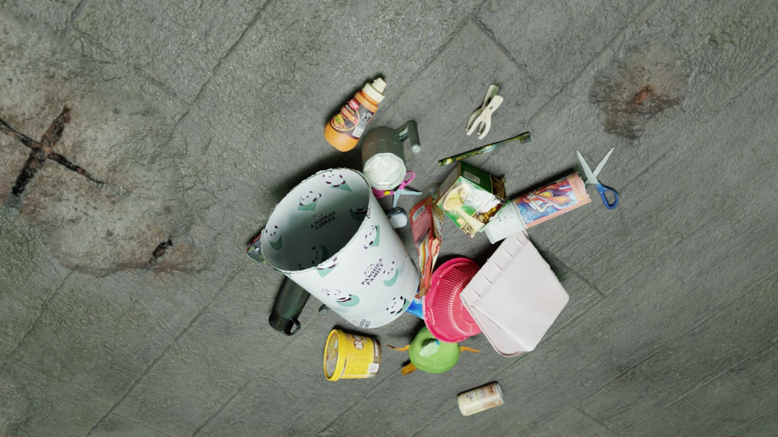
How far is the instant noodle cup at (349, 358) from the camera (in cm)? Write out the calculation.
Edge pixels: (323, 355), (381, 355)
True size ≈ 13.9 cm
Size in pixels = 381 − 323 = 58 px
Focal length ≈ 560 px
Distance = focal length × true size ÷ size in pixels = 560 × 13.9 ÷ 58 = 134.2 cm
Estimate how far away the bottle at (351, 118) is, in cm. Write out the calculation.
Edge pixels: (385, 80), (331, 145)
True size ≈ 15.4 cm
Size in pixels = √((385 − 331)² + (145 − 80)²) = 85 px
Distance = focal length × true size ÷ size in pixels = 560 × 15.4 ÷ 85 = 101.5 cm
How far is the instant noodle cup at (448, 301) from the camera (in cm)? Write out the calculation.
Edge pixels: (451, 258), (451, 342)
True size ≈ 18.4 cm
Size in pixels = 342 − 258 = 84 px
Distance = focal length × true size ÷ size in pixels = 560 × 18.4 ÷ 84 = 122.7 cm
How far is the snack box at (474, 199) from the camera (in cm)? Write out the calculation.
Edge pixels: (503, 176), (459, 227)
True size ≈ 13.3 cm
Size in pixels = √((503 − 459)² + (227 − 176)²) = 67 px
Distance = focal length × true size ÷ size in pixels = 560 × 13.3 ÷ 67 = 111.2 cm
